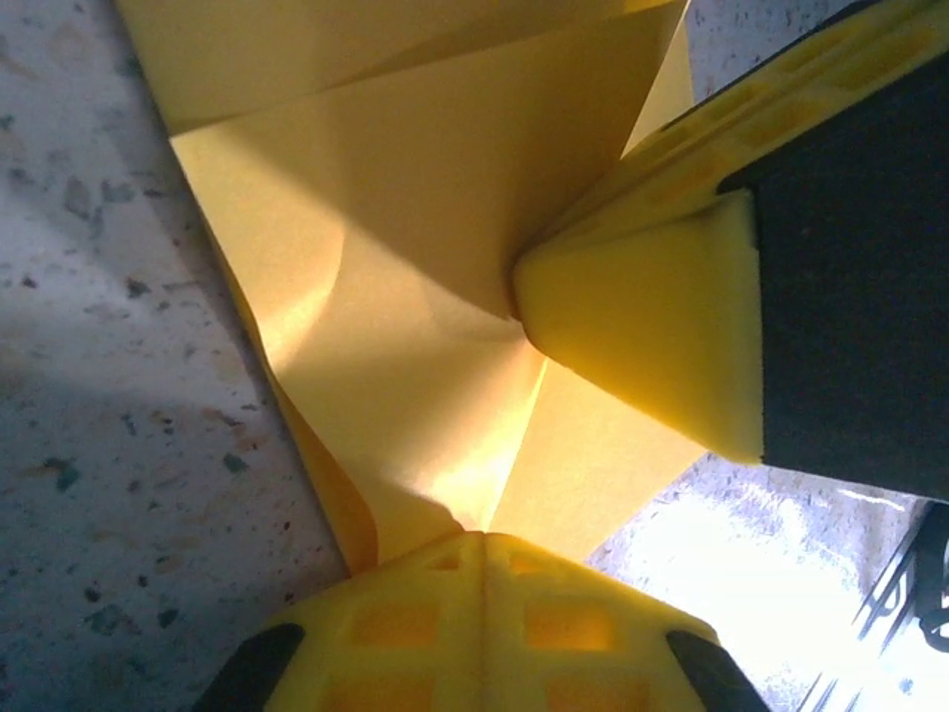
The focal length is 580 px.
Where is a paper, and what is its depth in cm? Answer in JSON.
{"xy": [371, 206], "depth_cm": 7.2}
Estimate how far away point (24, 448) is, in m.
0.057
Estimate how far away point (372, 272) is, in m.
0.074
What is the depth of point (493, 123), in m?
0.079
